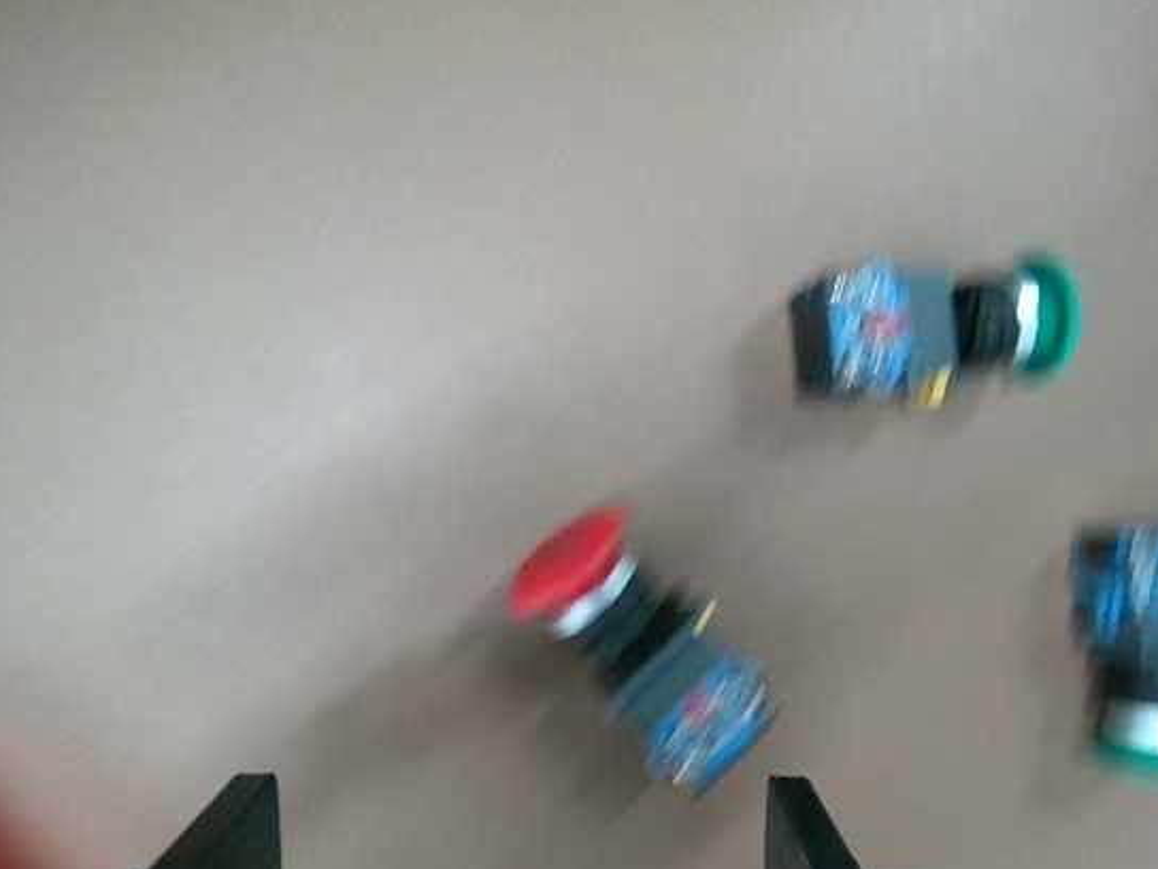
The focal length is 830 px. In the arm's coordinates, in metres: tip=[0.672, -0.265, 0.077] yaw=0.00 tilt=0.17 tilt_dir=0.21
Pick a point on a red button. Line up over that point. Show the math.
Red button: at (582, 552)
Going straight down, the gripper lands at: (495, 674)
Offset right in the picture ≈ 0.024 m
Offset up in the picture ≈ 0.039 m
Picture right, in the arm's axes = (cos(yaw), sin(yaw)) = (cos(0.00), sin(0.00)) = (1.000, 0.000)
Picture up, in the arm's axes = (-sin(yaw), cos(yaw)) = (0.000, 1.000)
Move = offset right × picture right + offset up × picture up = 0.024 × (1.000, 0.000) + 0.039 × (0.000, 1.000) = (0.024, 0.039) m
New position = tip + move = (0.672, -0.265) + (0.024, 0.039) = (0.696, -0.226) m
Distance to move = √(0.024² + 0.039²) = 0.046 m
Lined up before moving (within 0.02 m)? 0.046 ≥ 0.02, so no
